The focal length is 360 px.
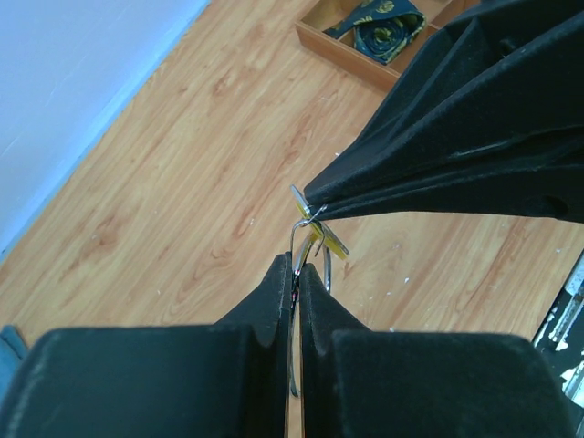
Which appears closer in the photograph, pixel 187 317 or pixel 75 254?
pixel 187 317

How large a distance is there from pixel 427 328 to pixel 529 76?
375mm

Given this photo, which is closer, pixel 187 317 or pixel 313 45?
pixel 187 317

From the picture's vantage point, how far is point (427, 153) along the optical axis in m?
0.095

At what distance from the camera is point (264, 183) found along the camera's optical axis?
0.514 metres

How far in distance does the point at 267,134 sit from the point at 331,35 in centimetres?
18.2

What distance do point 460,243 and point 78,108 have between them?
641mm

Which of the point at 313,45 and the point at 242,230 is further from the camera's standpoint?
the point at 313,45

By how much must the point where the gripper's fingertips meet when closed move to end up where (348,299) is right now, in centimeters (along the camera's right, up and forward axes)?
(6.2, -7.5, 28.2)

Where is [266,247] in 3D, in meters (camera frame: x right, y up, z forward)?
(-0.041, -0.034, 0.481)

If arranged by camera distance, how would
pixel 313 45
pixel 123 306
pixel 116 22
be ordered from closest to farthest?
pixel 123 306, pixel 313 45, pixel 116 22

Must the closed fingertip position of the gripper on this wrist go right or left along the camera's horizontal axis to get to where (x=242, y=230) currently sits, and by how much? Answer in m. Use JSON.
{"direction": "left", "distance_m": 0.077}

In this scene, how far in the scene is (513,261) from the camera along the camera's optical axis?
39.6 centimetres

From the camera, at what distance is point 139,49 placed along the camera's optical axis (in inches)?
25.23

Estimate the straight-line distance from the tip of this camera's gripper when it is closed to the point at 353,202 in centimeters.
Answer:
4.2

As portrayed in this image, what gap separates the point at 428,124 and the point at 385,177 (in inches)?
0.91

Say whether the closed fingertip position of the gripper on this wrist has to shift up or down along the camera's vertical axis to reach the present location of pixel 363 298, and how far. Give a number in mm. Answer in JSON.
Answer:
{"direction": "down", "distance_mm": 73}

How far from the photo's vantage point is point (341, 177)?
0.122 meters

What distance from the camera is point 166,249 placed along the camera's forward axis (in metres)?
0.522

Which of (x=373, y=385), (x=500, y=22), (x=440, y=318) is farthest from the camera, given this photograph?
(x=440, y=318)

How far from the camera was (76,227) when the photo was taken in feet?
1.908

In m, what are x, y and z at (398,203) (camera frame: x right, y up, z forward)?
(0.032, 0.006, 0.113)

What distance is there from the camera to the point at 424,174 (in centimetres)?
10.2

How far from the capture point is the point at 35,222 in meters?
0.610

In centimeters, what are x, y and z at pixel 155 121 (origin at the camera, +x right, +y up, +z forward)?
(-24.5, 17.3, 61.1)

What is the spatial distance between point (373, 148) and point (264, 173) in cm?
40.7
